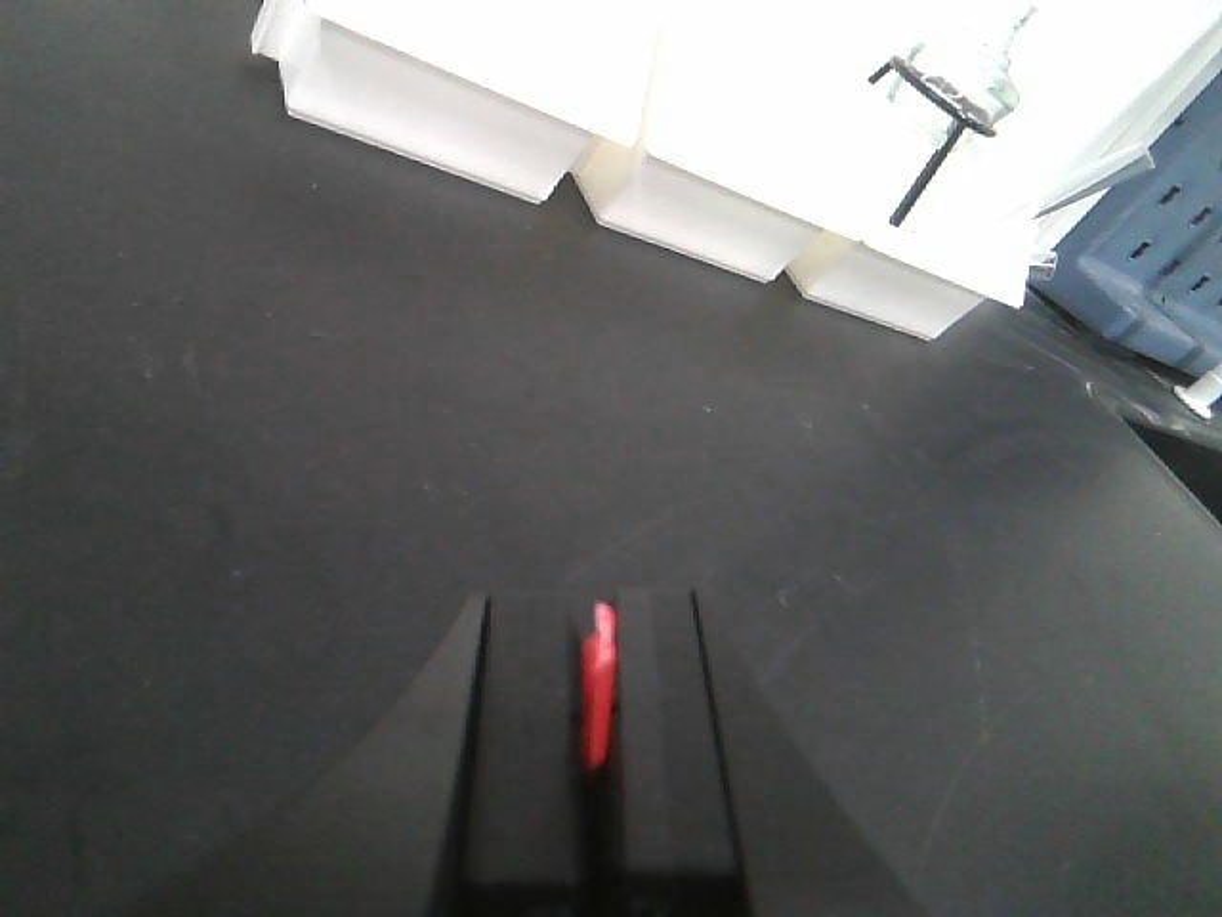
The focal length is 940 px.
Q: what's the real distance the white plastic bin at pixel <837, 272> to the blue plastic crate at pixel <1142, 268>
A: 22.7 in
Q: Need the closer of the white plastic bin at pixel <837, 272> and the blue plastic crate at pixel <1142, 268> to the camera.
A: the white plastic bin
